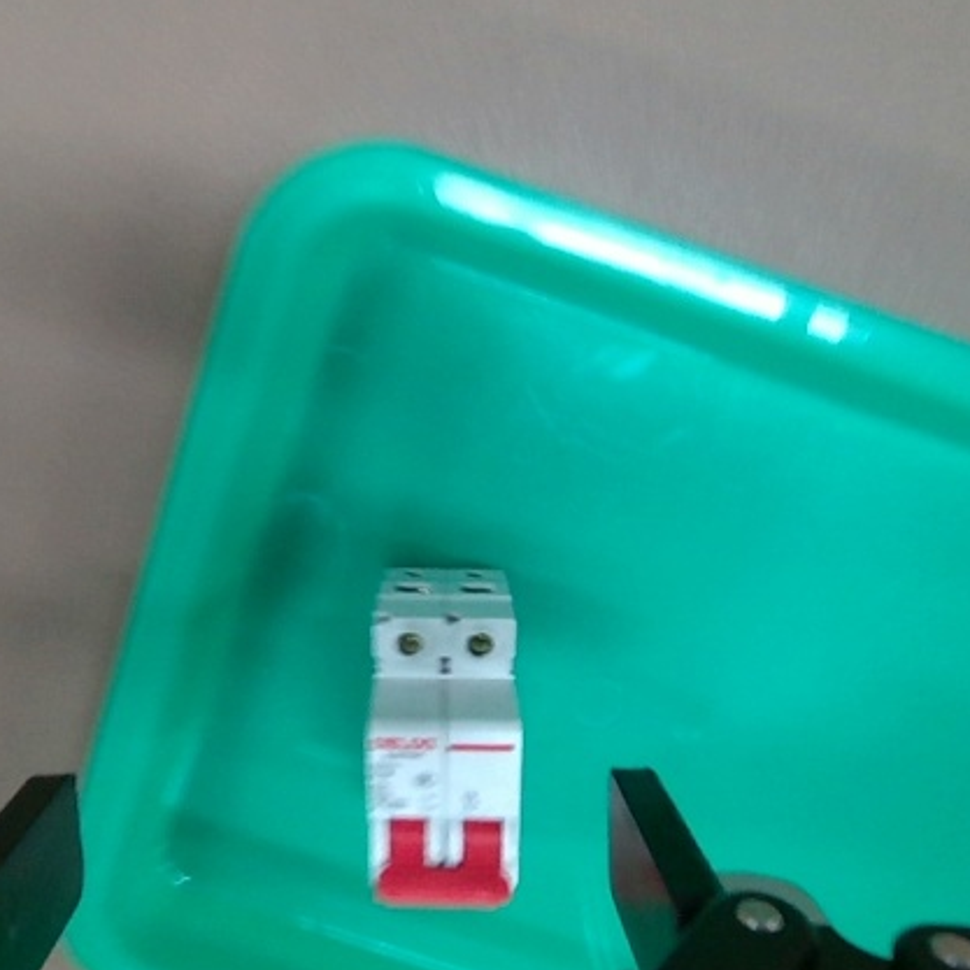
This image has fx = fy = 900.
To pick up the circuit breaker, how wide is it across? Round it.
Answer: approx. 0.04 m
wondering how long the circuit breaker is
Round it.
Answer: approx. 0.09 m
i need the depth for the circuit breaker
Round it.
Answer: approx. 0.21 m
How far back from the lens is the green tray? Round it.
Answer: approx. 0.25 m
